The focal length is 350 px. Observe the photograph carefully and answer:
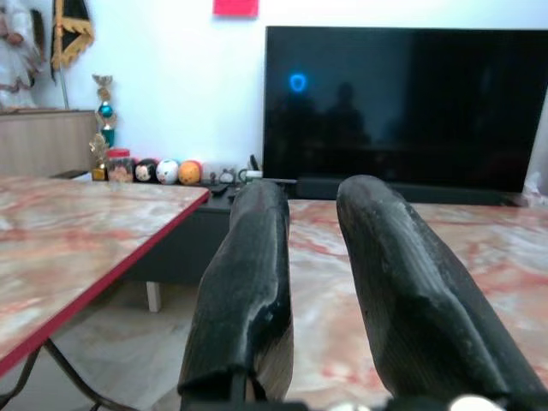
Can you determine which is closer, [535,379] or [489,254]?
[535,379]

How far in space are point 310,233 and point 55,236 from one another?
44.5 centimetres

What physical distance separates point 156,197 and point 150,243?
264 millimetres

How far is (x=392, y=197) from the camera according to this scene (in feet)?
0.261

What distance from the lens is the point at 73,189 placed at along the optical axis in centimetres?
90.2

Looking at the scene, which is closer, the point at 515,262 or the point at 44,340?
the point at 44,340

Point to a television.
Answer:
[403,103]

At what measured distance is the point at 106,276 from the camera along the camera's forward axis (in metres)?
0.474

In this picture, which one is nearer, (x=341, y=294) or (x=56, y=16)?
(x=341, y=294)

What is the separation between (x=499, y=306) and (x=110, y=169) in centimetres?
149.8

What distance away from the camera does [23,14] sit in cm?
141.1

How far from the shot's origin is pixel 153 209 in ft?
2.455

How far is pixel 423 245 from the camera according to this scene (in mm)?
64

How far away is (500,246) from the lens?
1.895ft

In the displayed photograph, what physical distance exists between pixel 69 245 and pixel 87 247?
3.1 cm

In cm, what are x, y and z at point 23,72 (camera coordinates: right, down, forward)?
(-105.9, -55.1, 144.8)

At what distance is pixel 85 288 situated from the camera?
43.4 cm

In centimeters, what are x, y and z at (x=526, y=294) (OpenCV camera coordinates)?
(32.1, 11.8, 42.8)
